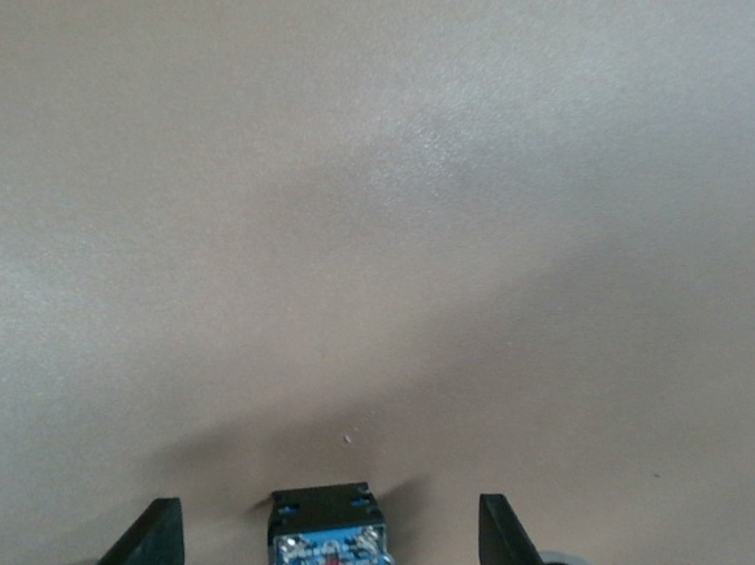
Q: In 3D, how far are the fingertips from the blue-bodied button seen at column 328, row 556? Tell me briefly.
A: roughly 0.018m
